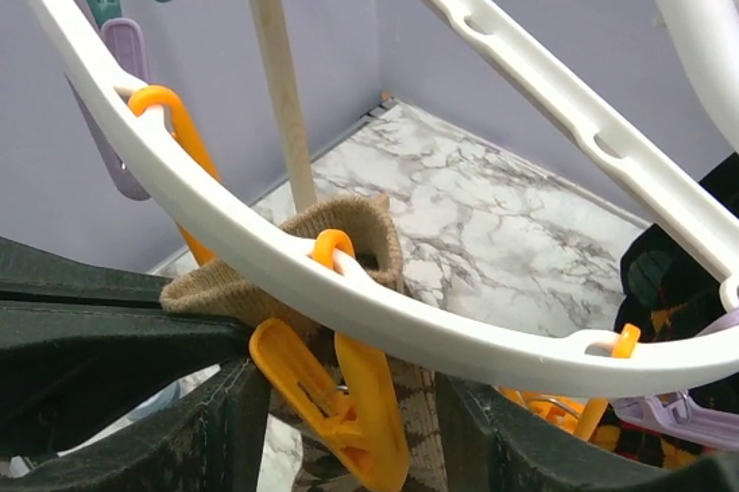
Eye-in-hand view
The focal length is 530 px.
**Question:** Cutting the photo along a vertical line between the orange clip at pixel (355,415) and the tan argyle sock at pixel (220,286), which half, left or right, would the orange clip at pixel (355,415) end up in?
**Answer:** Right.

**Question:** Which way should the teal clip at pixel (103,7) slide to get closer to the centre of the photo, right or left?
**Answer:** Right.

**Question:** Would an on-camera flash light the tan argyle sock at pixel (220,286) more strongly than the teal clip at pixel (103,7)?
**Answer:** Yes.

**Question:** As the camera sees it, on which side, right or left, is the teal clip at pixel (103,7) free to be touched without a sideways swipe also catching the orange clip at pixel (355,415)?
**Answer:** Left.

